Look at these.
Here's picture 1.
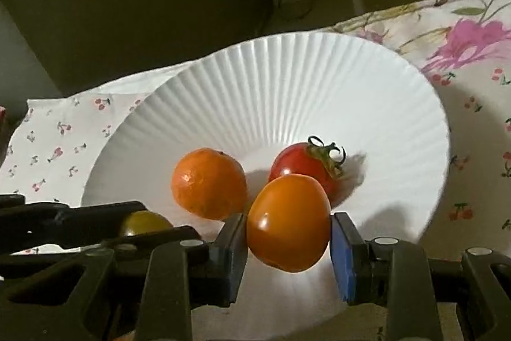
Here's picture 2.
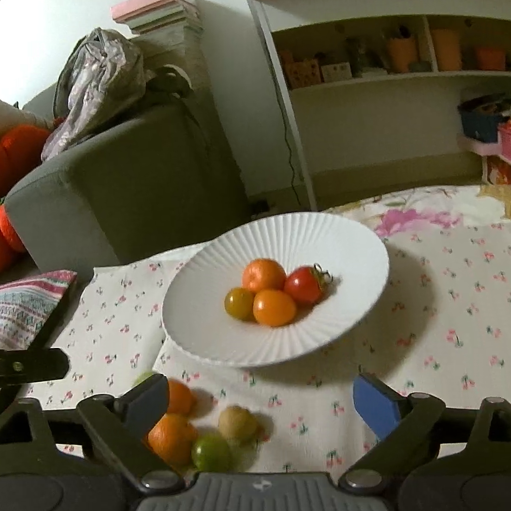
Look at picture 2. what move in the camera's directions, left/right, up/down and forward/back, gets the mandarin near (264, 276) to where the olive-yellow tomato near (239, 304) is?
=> 2.2 cm left, 2.6 cm down, 0.9 cm back
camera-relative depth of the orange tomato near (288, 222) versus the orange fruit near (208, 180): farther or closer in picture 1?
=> closer
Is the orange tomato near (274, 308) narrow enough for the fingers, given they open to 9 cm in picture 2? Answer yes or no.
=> yes
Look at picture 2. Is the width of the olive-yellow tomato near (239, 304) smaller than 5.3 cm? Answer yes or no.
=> yes
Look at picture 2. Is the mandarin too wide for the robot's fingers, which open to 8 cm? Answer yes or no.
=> no
